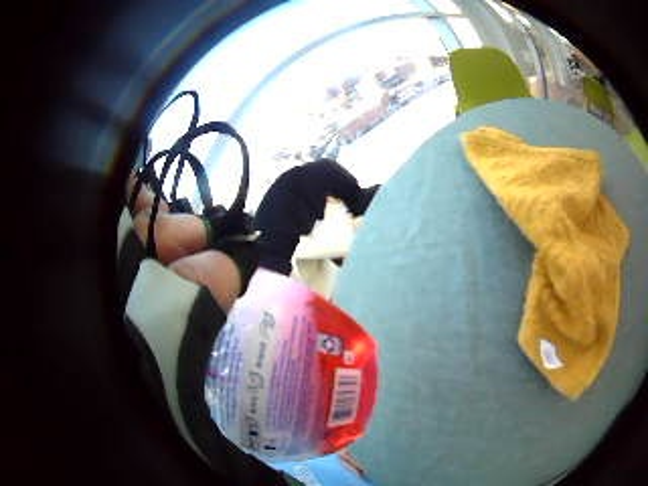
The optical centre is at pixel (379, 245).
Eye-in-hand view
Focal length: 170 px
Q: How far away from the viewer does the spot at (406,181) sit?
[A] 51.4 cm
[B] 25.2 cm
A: [B] 25.2 cm
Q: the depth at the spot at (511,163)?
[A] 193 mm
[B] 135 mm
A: [B] 135 mm
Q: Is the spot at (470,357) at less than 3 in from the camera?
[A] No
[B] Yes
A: [A] No
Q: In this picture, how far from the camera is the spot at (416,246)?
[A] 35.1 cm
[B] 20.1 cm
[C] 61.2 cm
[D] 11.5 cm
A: [B] 20.1 cm
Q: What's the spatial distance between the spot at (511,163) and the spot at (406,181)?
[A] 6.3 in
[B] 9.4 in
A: [A] 6.3 in
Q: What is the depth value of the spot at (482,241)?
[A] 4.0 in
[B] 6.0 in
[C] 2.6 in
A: [B] 6.0 in
